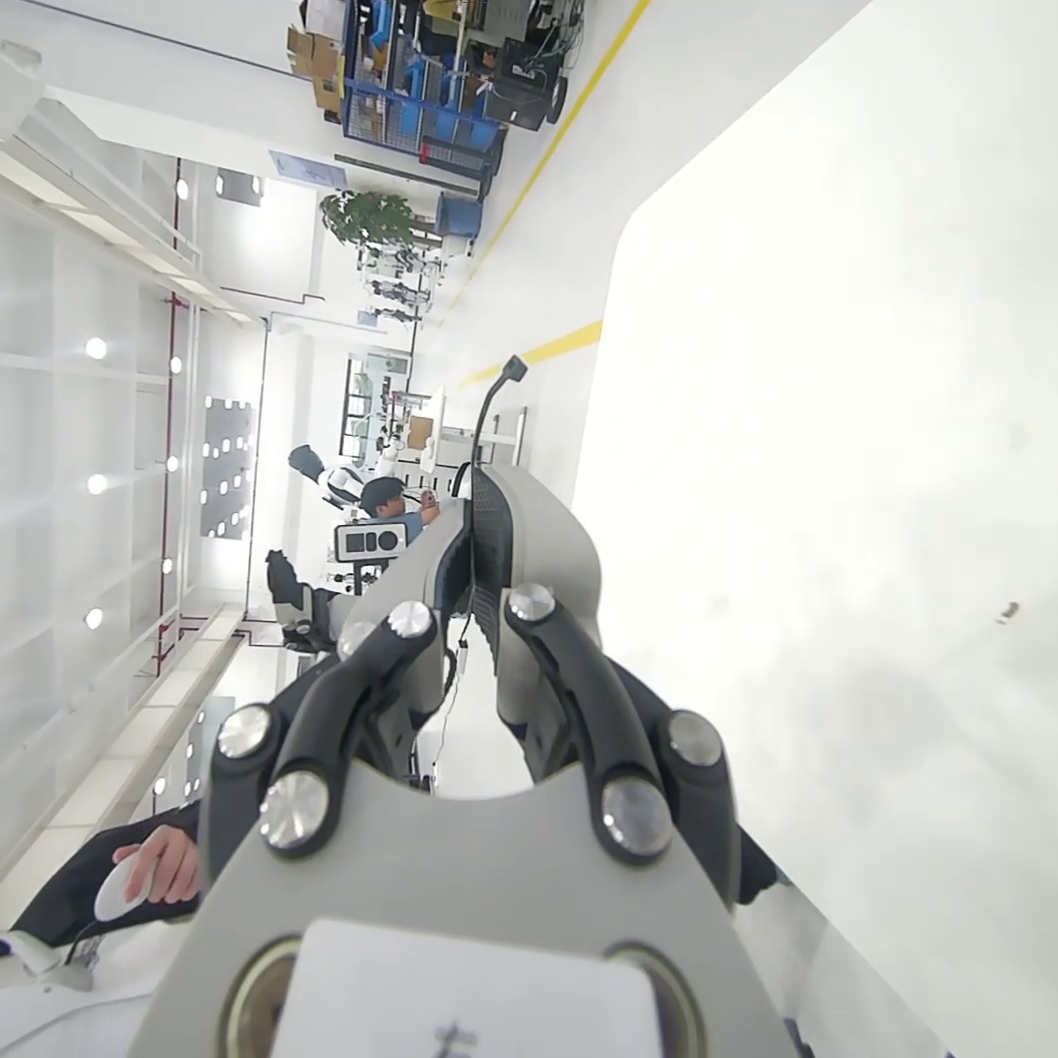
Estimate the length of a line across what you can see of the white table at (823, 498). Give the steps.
True size ≈ 59.8 cm
Edges: (823, 45), (823, 912)
Size in pixels = 912 − 45 = 867 px
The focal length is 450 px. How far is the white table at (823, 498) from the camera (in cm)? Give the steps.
Depth = focal length × true size / size in pixels = 450 × 59.8 / 867 = 31.0 cm
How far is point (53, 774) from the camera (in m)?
4.507
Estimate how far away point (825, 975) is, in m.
0.785
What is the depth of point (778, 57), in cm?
126.3
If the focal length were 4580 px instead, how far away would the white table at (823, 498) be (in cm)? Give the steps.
Depth = focal length × true size / size in pixels = 4580 × 59.8 / 867 = 315.9 cm
